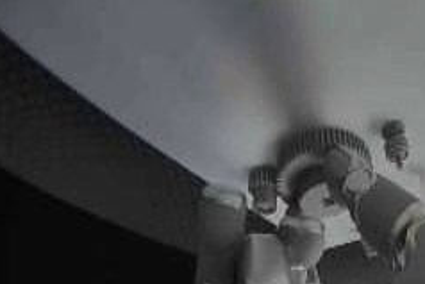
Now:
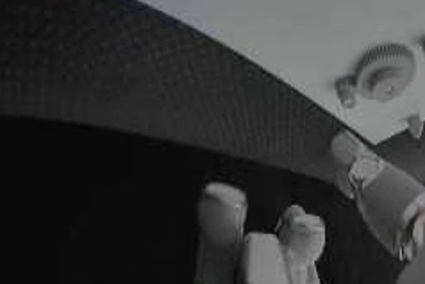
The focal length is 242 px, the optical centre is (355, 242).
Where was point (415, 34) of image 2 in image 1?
[376, 119]
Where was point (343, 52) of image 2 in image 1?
[256, 130]
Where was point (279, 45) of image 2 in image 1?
[154, 103]
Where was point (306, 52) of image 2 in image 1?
[196, 121]
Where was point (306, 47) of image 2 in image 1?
[194, 112]
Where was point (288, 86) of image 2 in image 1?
[185, 167]
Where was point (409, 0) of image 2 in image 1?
[365, 52]
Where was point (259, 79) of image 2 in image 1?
[143, 149]
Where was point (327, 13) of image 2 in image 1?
[217, 56]
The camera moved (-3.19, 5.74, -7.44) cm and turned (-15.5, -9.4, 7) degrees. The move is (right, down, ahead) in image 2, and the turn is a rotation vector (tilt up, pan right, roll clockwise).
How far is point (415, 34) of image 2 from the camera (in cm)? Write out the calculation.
Match in image 1: (376, 119)
Lens distortion: too large to triangulate
Depth by eye ≈ 17.6 cm
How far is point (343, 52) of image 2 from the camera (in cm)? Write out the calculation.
Match in image 1: (256, 130)
Lens distortion: too large to triangulate
Depth by eye ≈ 18.5 cm
